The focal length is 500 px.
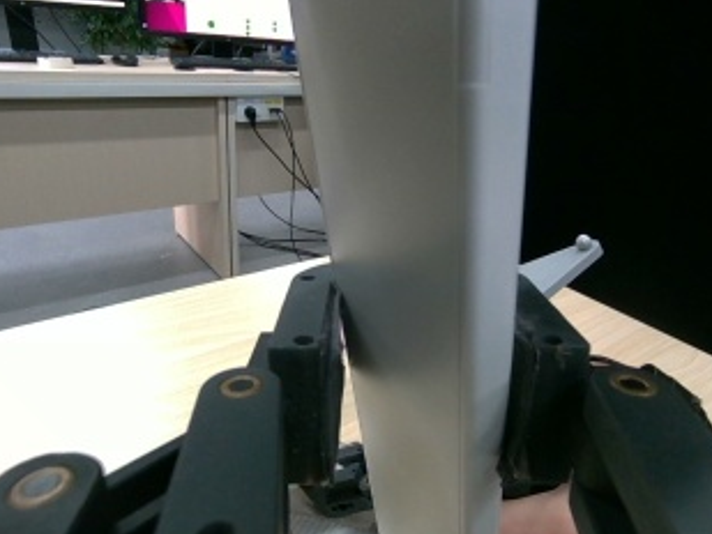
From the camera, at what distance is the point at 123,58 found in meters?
1.61

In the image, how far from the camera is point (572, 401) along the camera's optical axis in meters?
0.08

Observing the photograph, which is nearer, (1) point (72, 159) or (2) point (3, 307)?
(1) point (72, 159)

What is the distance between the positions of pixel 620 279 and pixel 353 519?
116.0 cm

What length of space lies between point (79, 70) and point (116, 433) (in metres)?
1.39

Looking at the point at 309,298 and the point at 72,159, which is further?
the point at 72,159

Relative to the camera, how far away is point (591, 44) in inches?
45.67

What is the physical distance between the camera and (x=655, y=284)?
45.92 inches

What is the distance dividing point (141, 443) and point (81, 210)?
141.2 centimetres

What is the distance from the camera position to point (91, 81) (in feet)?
4.47

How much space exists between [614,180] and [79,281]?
5.964 feet

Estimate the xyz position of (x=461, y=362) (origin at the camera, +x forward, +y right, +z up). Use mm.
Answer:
(74, 16, -14)

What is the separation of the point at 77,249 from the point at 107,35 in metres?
2.72

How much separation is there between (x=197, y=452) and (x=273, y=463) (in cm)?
1.0

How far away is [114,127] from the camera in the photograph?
1487 millimetres

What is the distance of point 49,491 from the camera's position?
5.7 centimetres

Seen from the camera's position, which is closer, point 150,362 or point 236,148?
point 150,362

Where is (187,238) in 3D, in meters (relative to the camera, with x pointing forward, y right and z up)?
(2.207, -0.735, 0.126)

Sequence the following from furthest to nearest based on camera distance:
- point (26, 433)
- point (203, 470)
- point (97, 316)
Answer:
point (97, 316) → point (26, 433) → point (203, 470)

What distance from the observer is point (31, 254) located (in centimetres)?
206.4

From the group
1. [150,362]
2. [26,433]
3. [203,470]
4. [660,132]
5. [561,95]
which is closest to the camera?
[203,470]

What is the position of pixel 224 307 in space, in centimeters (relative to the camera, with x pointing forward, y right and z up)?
(50.9, -13.3, -4.1)

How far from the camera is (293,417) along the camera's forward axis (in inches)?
3.20
